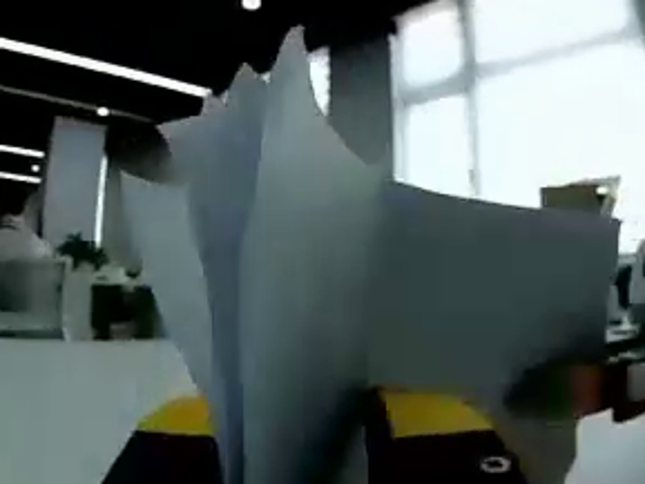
What's the 3D distance the point at x=360, y=117 to the point at x=507, y=68, in centimetres? Answer: 118 centimeters
Which is more close to camera, the point at x=632, y=76 or the point at x=507, y=68? Answer: The point at x=632, y=76
At what distance from the camera does the point at x=427, y=172 appear, in centimetres? Answer: 297 centimeters
From the camera, how far is the point at x=360, y=117, in centimetres? Answer: 336 centimeters
